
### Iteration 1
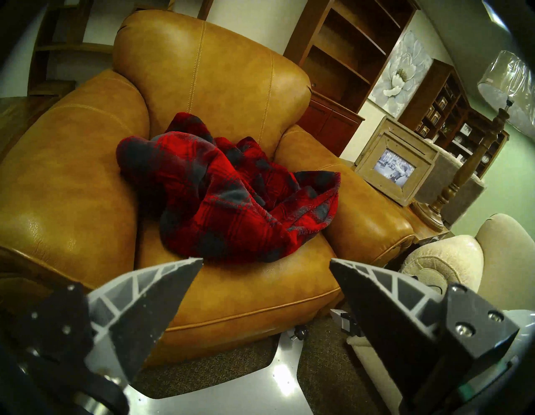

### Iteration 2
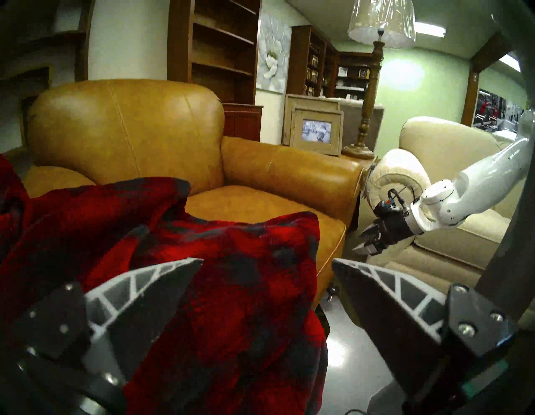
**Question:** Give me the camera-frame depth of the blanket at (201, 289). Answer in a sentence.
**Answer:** The image puts the blanket at (201, 289) at a depth of 193 mm.

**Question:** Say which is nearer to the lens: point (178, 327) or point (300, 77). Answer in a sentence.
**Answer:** In the comparison between point (178, 327) and point (300, 77), the closer to the camera is point (178, 327).

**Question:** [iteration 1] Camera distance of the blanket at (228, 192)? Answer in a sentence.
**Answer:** Measured from the camera, the blanket at (228, 192) is 345 mm away.

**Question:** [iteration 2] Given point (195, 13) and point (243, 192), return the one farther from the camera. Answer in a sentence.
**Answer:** Depth comparison of point (195, 13) and point (243, 192): the farther is point (195, 13).

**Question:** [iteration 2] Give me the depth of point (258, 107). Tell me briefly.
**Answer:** Along the camera's viewing axis, point (258, 107) is 2173 mm out.

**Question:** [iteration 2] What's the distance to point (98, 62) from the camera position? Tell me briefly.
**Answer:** Point (98, 62) appears at a camera distance of 1109 mm.

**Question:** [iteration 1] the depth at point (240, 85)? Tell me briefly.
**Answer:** Looking through the camera, point (240, 85) is about 700 mm away.

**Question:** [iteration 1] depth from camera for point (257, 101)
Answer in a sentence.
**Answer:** The estimated depth of point (257, 101) from the camera is 751 mm.

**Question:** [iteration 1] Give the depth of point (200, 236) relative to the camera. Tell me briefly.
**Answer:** The image puts point (200, 236) at a depth of 344 mm.

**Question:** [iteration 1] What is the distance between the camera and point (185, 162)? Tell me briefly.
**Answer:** Point (185, 162) sits 319 mm from the camera.

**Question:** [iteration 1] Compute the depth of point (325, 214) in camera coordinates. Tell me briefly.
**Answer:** The z-distance from the camera to point (325, 214) is 520 mm.

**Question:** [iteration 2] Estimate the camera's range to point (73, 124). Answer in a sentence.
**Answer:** The estimated depth of point (73, 124) from the camera is 489 mm.

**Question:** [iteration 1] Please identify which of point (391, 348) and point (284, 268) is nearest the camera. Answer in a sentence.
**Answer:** Between point (391, 348) and point (284, 268), the one closer to the camera is point (391, 348).

